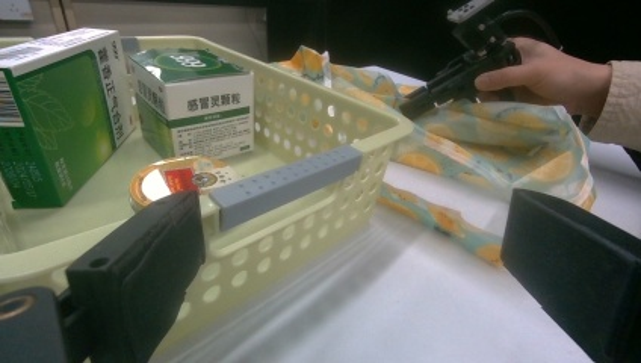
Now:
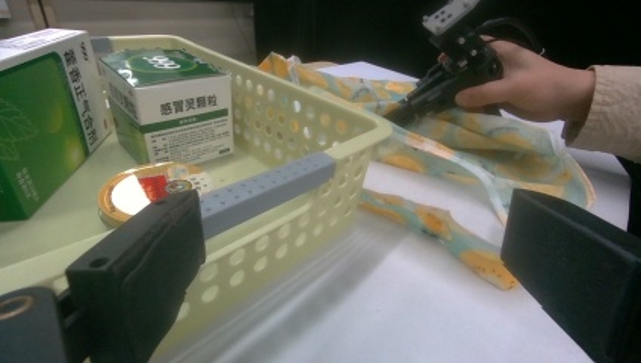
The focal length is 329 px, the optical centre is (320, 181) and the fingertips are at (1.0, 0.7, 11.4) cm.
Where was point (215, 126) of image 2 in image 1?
[237, 123]
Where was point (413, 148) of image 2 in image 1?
[431, 149]
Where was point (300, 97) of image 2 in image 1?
[321, 96]
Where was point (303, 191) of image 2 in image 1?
[325, 184]
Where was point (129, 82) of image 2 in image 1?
[158, 79]
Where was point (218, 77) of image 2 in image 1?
[242, 76]
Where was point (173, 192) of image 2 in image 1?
[199, 184]
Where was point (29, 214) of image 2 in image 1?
[64, 201]
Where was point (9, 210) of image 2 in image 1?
[47, 198]
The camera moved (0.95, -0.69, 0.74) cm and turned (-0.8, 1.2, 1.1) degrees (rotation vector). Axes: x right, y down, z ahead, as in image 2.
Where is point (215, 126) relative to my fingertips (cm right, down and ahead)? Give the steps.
Match in image 1: (237, 123)
Lens distortion: small
With the camera's turn undone = (237, 123) rotated by (0.8, -1.2, -1.1) degrees = (228, 120)
Shift in x = 228 − 215 = 13 px
Pixels from centre = 228 − 320 = -92 px
Depth = (focal length × move right − pixels from centre × move ahead) ÷ shift = (329 × 0.95 − (-92) × 0.74) ÷ 13 = (312.55 − (-68.08)) ÷ 13 = 380.63 ÷ 13 = 29.3 cm
Right of the camera = (x − centre x) × depth ÷ focal length = (215 − 320) × 29.3 ÷ 329 = -9.4 cm
Down from the camera = (y − centre y) × depth ÷ focal length = (126 − 181) × 29.3 ÷ 329 = -4.9 cm
From the fingertips = (right, down, depth) − fingertips = (-9.4, -4.9, 29.3) − (1.0, 0.7, 11.4) = (-10.4, -5.6, 17.9) cm
Would the fingertips close on that exact spot? no
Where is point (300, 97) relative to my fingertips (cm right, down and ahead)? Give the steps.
Match in image 1: (321, 96)
Lens distortion: small, but the parallax is too slight for a reliable depth
Estimated depth ≈ 24.6 cm
Right of the camera = (x − centre x) × depth ÷ focal length = (300 − 320) × 24.6 ÷ 329 = -1.5 cm
Down from the camera = (y − centre y) × depth ÷ focal length = (97 − 181) × 24.6 ÷ 329 = -6.3 cm
From the fingertips = (right, down, depth) − fingertips = (-1.5, -6.3, 24.6) − (1.0, 0.7, 11.4) = (-2.5, -7.0, 13.2) cm
Would the fingertips close on that exact spot? no
